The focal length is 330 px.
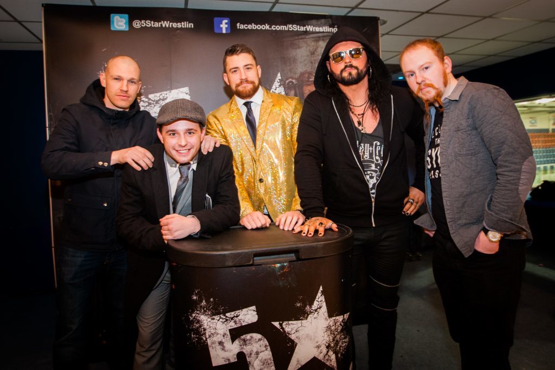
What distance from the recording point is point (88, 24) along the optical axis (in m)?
2.79

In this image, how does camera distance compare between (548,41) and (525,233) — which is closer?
(525,233)

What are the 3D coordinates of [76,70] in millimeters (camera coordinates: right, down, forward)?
(-1690, -965, 2781)

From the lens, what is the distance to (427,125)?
173cm

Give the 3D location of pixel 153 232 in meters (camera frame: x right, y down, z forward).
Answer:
(-0.53, 0.20, 1.42)

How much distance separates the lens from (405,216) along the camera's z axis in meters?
1.91

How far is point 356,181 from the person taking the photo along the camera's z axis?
178cm

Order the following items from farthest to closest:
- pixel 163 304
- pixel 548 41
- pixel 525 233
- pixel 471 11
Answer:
pixel 548 41, pixel 471 11, pixel 163 304, pixel 525 233

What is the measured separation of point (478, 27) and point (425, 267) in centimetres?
314

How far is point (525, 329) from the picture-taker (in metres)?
2.79

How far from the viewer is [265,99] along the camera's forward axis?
211cm

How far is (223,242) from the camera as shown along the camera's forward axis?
115 cm

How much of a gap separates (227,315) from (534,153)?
6678mm

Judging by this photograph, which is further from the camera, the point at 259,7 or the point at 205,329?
the point at 259,7

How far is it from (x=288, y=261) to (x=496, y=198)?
0.95m

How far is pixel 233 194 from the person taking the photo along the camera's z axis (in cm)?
164

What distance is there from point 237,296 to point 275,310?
129 mm

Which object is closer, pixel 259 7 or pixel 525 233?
pixel 525 233

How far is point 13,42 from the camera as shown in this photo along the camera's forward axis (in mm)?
3760

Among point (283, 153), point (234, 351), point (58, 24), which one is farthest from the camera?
point (58, 24)

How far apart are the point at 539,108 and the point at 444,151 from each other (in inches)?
238

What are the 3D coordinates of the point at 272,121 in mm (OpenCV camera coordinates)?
(-28, -394, 2043)

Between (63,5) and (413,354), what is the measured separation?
3.95 metres
